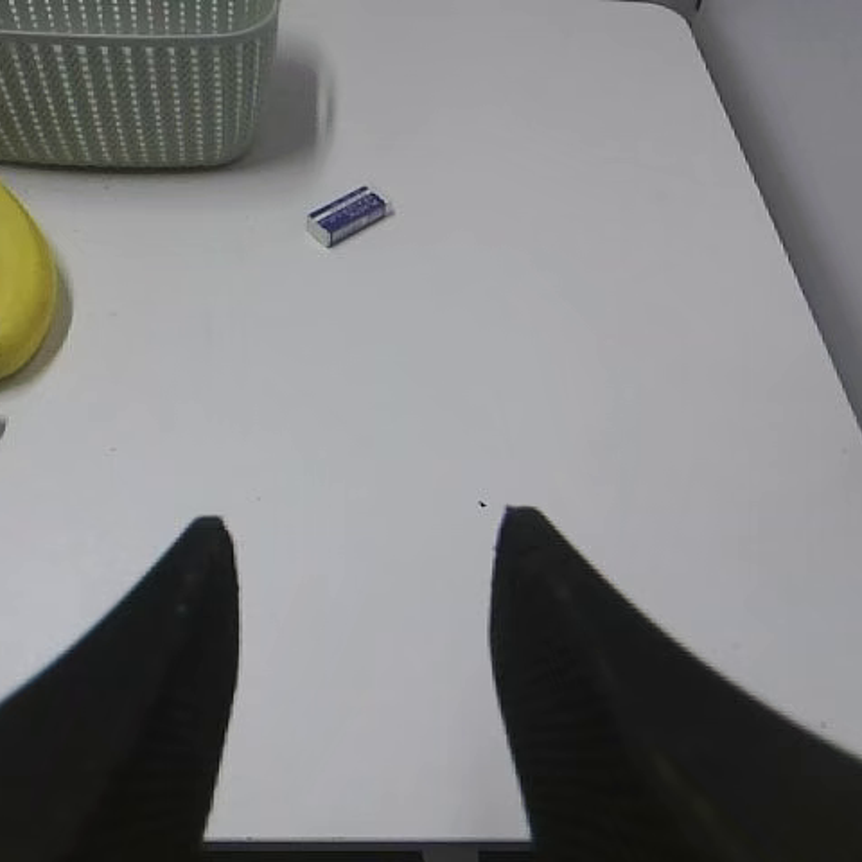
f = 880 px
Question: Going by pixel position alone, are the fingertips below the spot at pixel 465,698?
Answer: Nope

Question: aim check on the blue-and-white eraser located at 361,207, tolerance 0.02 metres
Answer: Nope

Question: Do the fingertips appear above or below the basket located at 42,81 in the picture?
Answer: Below

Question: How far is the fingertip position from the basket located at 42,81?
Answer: 0.419 metres

